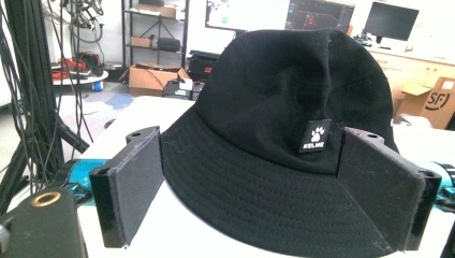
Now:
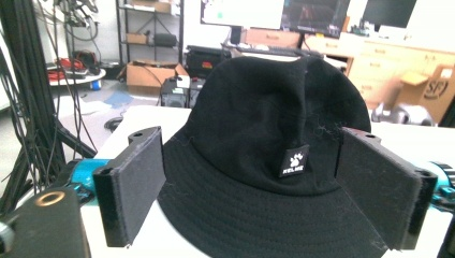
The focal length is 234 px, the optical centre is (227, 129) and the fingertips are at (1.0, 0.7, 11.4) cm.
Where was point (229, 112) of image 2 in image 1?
[243, 87]
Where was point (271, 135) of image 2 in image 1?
[291, 108]
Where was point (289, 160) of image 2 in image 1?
[310, 134]
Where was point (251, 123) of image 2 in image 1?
[268, 96]
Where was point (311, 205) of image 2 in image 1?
[333, 185]
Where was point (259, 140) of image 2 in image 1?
[277, 113]
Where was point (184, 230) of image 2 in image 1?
[194, 206]
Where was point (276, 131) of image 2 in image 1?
[295, 104]
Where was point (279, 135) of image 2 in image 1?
[299, 109]
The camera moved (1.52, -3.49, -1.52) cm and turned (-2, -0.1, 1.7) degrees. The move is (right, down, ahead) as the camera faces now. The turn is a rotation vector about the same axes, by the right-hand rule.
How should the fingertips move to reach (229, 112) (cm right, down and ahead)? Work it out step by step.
Match in image 1: (243, 87)
Lens distortion: small
Without the rotation = (243, 87) rotated by (2, 0.1, -1.7) degrees = (242, 78)
Parallax in y = 78 - 112 = -34 px
Pixels from centre = 78 - 129 = -51 px
Depth = (focal length * move down - pixels from centre * move ahead) / parallax = (234 * (-3.49) - (-51) * (-1.52)) / (-34) = (-816.66 - 77.52) / (-34) = -894.18 / (-34) = 26.3 cm
Right of the camera = (x - centre x) * depth / focal length = (229 - 227) * 26.3 / 234 = 0.2 cm
Down from the camera = (y - centre y) * depth / focal length = (112 - 129) * 26.3 / 234 = -1.9 cm
Offset = (right, down, depth) - fingertips = (0.2, -1.9, 26.3) - (1.0, 0.7, 11.4) = (-0.8, -2.6, 14.9) cm
Would closing now pinch that exact spot? no
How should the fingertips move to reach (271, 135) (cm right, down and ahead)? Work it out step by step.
Match in image 1: (291, 108)
Lens distortion: small
Without the rotation = (291, 108) rotated by (2, 0.1, -1.7) degrees = (291, 98)
Parallax in y = 98 - 135 = -37 px
Pixels from centre = 98 - 129 = -31 px
Depth = (focal length * move down - pixels from centre * move ahead) / parallax = (234 * (-3.49) - (-31) * (-1.52)) / (-37) = (-816.66 - 47.12) / (-37) = -863.78 / (-37) = 23.3 cm
Right of the camera = (x - centre x) * depth / focal length = (271 - 227) * 23.3 / 234 = 4.4 cm
Down from the camera = (y - centre y) * depth / focal length = (135 - 129) * 23.3 / 234 = 0.6 cm
Offset = (right, down, depth) - fingertips = (4.4, 0.6, 23.3) - (1.0, 0.7, 11.4) = (3.4, -0.1, 11.9) cm
Would closing now pinch that exact spot? no
